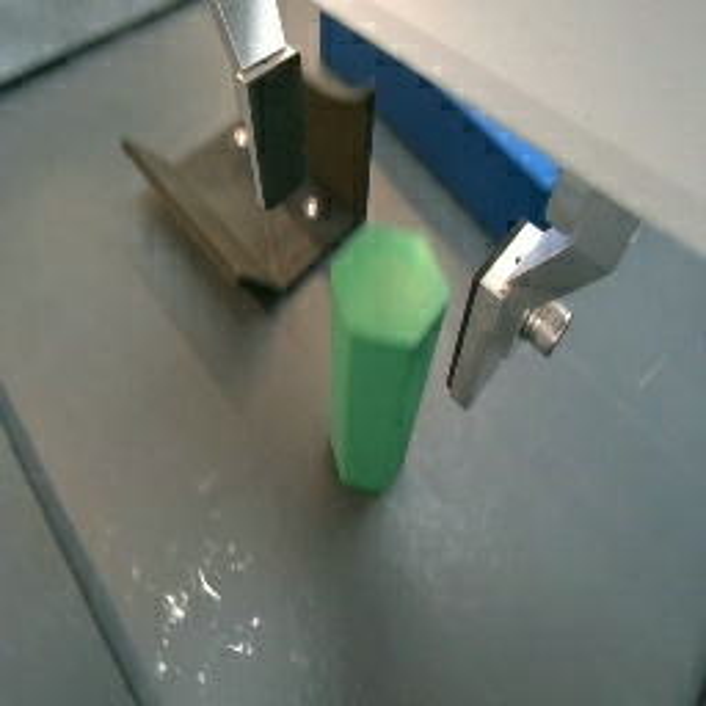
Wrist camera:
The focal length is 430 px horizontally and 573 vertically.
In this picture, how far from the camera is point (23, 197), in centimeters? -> 30 centimeters.
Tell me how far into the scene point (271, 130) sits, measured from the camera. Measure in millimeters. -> 129 millimeters.
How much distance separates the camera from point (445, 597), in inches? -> 8 inches.
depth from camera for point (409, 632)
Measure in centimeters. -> 19 centimeters.
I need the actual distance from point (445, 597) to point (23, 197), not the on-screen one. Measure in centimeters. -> 33 centimeters.
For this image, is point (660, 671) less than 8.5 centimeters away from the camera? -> No.
